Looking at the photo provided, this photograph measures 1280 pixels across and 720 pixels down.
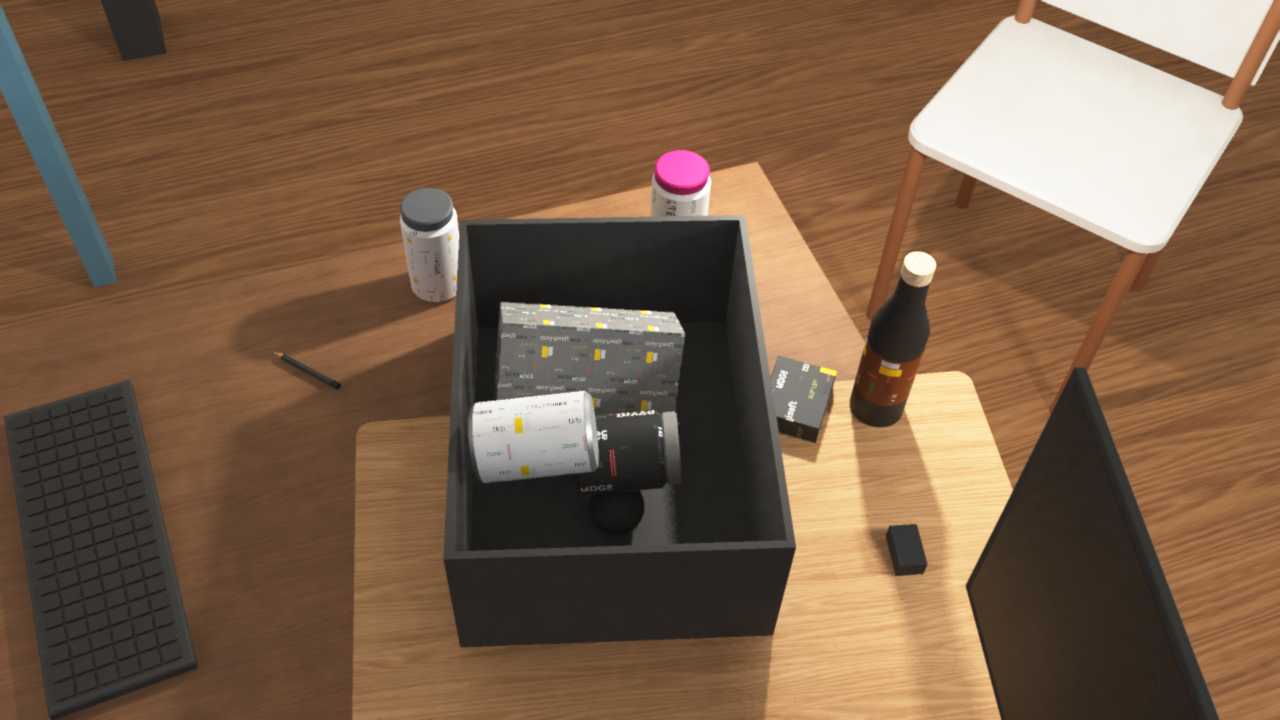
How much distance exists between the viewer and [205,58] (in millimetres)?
2776

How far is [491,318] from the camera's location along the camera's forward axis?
139.9cm

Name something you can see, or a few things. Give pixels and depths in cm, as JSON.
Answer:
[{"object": "box", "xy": [800, 397], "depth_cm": 133.3}, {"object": "bottle", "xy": [894, 347], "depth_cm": 123.8}]

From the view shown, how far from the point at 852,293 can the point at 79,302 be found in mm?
1472

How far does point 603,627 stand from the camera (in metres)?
1.154

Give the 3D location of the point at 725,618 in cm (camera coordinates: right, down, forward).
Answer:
(8.0, 24.2, 115.3)

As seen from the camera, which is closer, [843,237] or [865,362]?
[865,362]

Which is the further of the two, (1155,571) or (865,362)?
(865,362)

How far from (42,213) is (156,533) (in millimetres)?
1506

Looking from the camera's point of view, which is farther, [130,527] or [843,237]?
[843,237]

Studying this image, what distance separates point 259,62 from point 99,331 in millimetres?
1539

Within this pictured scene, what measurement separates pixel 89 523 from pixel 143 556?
74 millimetres

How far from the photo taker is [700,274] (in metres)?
1.361

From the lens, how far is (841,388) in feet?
4.516

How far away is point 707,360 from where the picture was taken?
4.565 ft

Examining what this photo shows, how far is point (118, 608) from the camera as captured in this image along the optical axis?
1.166 metres

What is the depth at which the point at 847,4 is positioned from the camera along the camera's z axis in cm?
297.7

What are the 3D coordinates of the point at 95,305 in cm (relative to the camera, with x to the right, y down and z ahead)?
(-102.5, -10.3, 231.8)
